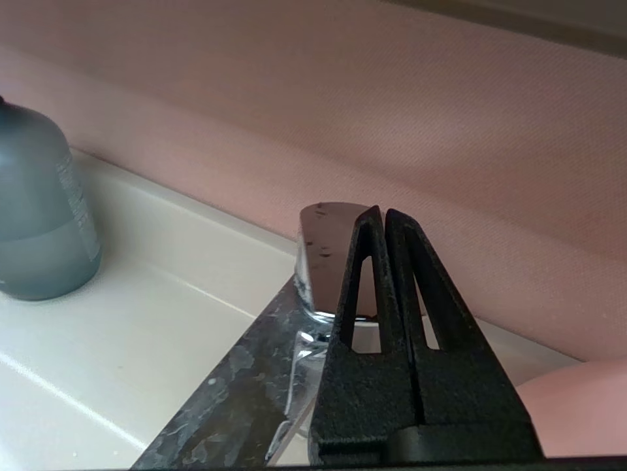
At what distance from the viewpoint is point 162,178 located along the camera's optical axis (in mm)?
393

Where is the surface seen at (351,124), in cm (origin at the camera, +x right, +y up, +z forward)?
(2.4, 7.0, 26.3)

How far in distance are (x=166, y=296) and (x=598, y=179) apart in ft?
1.079

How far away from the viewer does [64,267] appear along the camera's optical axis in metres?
0.355

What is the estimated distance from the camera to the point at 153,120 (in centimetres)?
34.4

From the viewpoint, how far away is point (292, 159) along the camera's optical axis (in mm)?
308

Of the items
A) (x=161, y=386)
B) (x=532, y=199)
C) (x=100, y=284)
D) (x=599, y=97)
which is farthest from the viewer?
(x=100, y=284)

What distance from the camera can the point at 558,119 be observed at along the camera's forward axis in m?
0.192

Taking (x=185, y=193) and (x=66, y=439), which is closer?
(x=66, y=439)

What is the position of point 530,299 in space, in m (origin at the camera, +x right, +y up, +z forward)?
(0.145, -0.043, 0.268)

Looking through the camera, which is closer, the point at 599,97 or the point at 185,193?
the point at 599,97

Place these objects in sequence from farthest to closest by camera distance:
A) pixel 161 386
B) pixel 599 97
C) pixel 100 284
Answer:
1. pixel 100 284
2. pixel 161 386
3. pixel 599 97

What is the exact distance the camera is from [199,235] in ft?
1.230

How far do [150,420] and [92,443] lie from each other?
4.0 cm

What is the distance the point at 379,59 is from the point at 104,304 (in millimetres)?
287

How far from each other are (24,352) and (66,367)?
0.119 feet

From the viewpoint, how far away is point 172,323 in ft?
1.139

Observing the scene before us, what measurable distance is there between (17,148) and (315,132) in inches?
7.93

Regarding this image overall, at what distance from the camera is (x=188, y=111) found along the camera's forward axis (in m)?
0.322

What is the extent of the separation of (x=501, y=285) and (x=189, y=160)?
0.264 m

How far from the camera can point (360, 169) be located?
27.6 centimetres

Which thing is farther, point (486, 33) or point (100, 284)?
point (100, 284)

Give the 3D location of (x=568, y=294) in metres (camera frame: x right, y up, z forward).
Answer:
(0.164, -0.038, 0.253)
